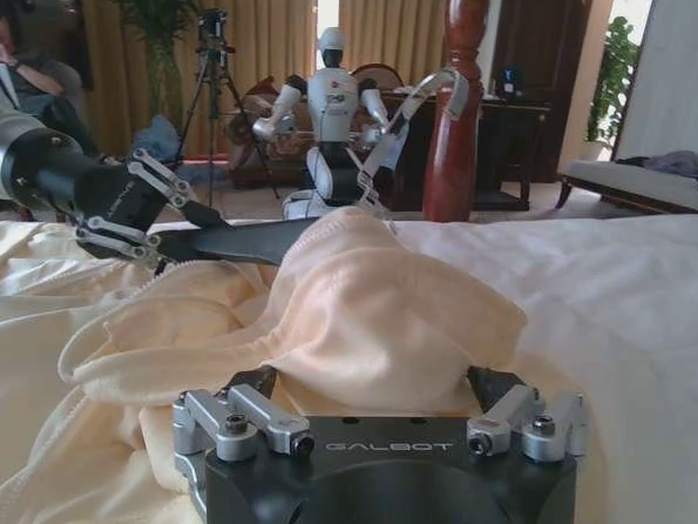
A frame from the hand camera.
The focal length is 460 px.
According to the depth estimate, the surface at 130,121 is 14.4 ft from the camera.
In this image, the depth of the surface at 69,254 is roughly 1.6 ft.
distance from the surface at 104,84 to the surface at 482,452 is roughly 16.4 ft
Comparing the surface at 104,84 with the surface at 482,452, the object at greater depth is the surface at 104,84.
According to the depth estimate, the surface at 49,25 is 12.0 ft from the camera.
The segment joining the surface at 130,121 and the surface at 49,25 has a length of 3.1 ft.
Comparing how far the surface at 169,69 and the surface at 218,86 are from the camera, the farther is the surface at 169,69.
